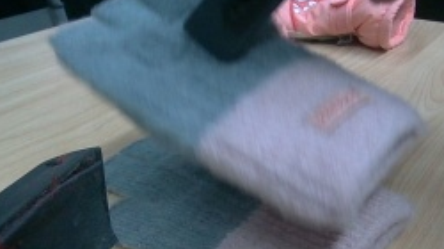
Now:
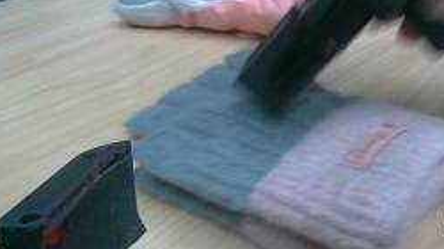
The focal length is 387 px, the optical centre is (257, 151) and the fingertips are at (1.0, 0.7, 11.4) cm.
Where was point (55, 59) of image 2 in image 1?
[13, 109]
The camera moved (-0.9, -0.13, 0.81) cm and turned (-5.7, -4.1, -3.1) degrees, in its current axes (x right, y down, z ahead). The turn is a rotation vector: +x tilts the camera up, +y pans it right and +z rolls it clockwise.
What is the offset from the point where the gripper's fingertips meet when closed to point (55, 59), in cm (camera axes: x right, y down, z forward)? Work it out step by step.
Same point in image 1: (13, 109)
Lens distortion: small
Corrected for the turn = (13, 109) rotated by (5.7, 4.1, 3.1) degrees = (50, 60)
Shift in x = 50 - 55 = -5 px, too small to triangulate
Depth: about 30.6 cm
Right of the camera = (x - centre x) * depth / focal length = (55 - 257) * 30.6 / 387 = -16.0 cm
Down from the camera = (y - centre y) * depth / focal length = (59 - 151) * 30.6 / 387 = -7.3 cm
From the fingertips = (right, down, depth) - fingertips = (-16.0, -7.3, 30.6) - (1.0, 0.7, 11.4) = (-17.0, -8.0, 19.2) cm
Would the fingertips close on that exact spot? no
